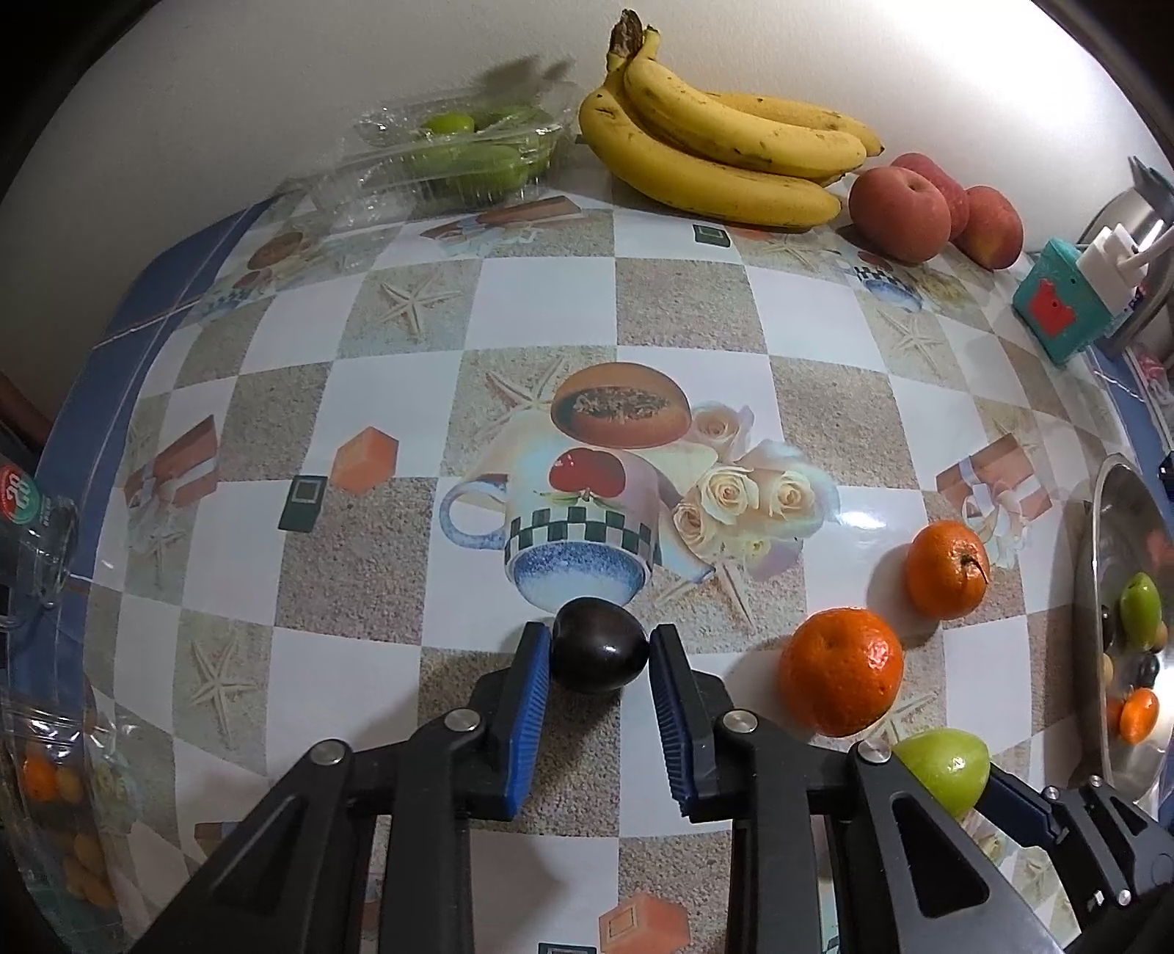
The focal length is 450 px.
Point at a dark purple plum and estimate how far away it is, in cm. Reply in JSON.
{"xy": [599, 646], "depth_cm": 11.6}
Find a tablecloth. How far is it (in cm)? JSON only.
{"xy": [543, 309], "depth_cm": 18.8}
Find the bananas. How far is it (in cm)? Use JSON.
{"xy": [720, 161], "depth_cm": 19.6}
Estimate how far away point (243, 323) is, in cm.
19.2
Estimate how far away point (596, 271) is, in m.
0.197
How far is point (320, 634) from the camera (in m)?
0.140
